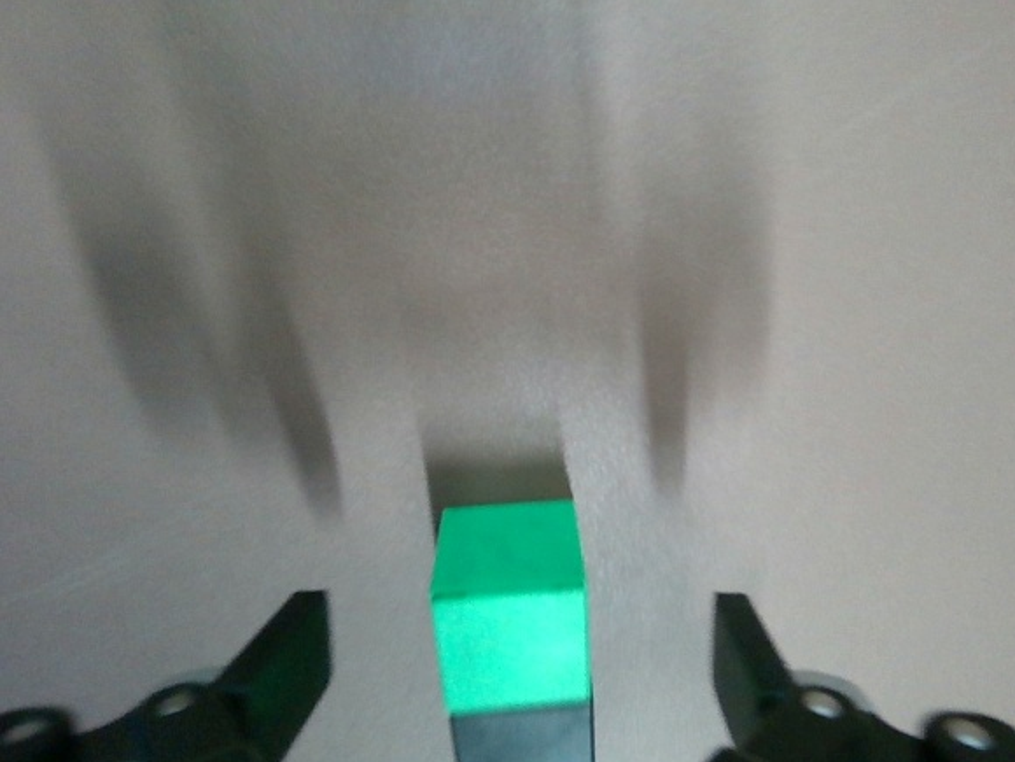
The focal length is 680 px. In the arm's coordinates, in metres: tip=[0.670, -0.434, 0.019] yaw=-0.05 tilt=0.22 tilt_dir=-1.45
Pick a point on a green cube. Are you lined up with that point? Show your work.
Green cube: pixel (506, 624)
Where the gripper would land: (522, 639)
Gap right in the image ≈ -0.003 m
Gap up in the image ≈ 0.017 m
Image right, in the arm's axes = (cos(yaw), sin(yaw)) = (cos(-0.05), sin(-0.05)) = (0.999, -0.050)
Image up, in the arm's axes = (-sin(yaw), cos(yaw)) = (0.050, 0.999)
Move = gap right × image right + gap up × image up = -0.003 × (0.999, -0.050) + 0.017 × (0.050, 0.999) = (-0.002, 0.017) m
New position = tip + move = (0.670, -0.434) + (-0.002, 0.017) = (0.668, -0.417) m
Distance to move = √((-0.002)² + 0.017²) = 0.017 m
Lined up (within 0.02 m)? 0.017 < 0.02, so yes
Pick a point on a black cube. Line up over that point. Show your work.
Black cube: pixel (520, 750)
Where the gripper would land: (522, 639)
Gap right in the image ≈ -0.001 m
Gap up in the image ≈ -0.024 m
Image right, in the arm's axes = (cos(yaw), sin(yaw)) = (cos(-0.05), sin(-0.05)) = (0.999, -0.050)
Image up, in the arm's axes = (-sin(yaw), cos(yaw)) = (0.050, 0.999)
Move = gap right × image right + gap up × image up = -0.001 × (0.999, -0.050) + (-0.024) × (0.050, 0.999) = (-0.002, -0.024) m
New position = tip + move = (0.670, -0.434) + (-0.002, -0.024) = (0.668, -0.458) m
Distance to move = √((-0.002)² + (-0.024)²) = 0.024 m
Lined up to begin with (within 0.02 m)? 0.024 ≥ 0.02, so no
